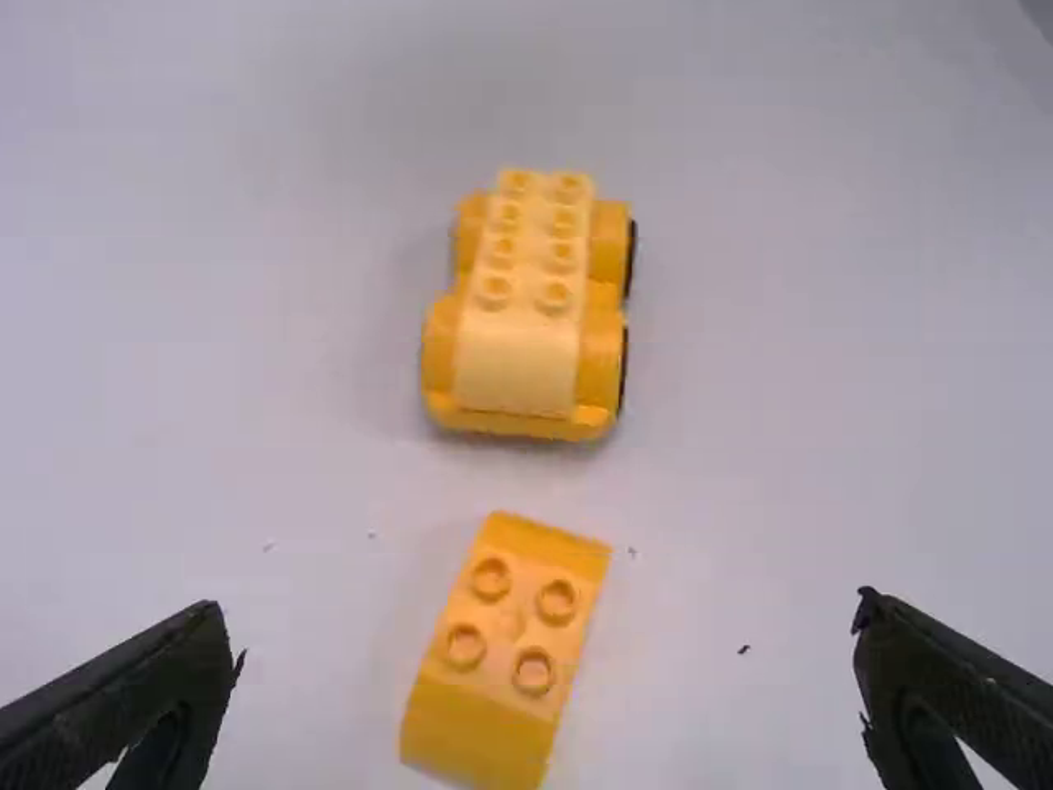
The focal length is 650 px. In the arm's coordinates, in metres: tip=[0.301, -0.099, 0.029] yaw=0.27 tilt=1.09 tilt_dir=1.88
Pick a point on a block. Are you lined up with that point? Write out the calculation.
Block: at (505, 649)
Going straight down, the gripper lands at: (559, 703)
Gap right in the picture ~ -0.011 m
Gap up in the picture ~ 0.011 m
Picture right, in the arm's axes = (cos(yaw), sin(yaw)) = (cos(0.27), sin(0.27)) = (0.964, 0.267)
Picture up, in the arm's axes = (-sin(yaw), cos(yaw)) = (-0.267, 0.964)
Move = gap right * picture right + gap up * picture up = -0.011 * (0.964, 0.267) + 0.011 * (-0.267, 0.964) = (-0.014, 0.008) m
Target = tip + move = (0.301, -0.099) + (-0.014, 0.008) = (0.287, -0.091) m
Length of the move = sqrt((-0.014)**2 + 0.008**2) = 0.016 m
Lined up (within 0.02 m)? 0.016 < 0.02, so yes
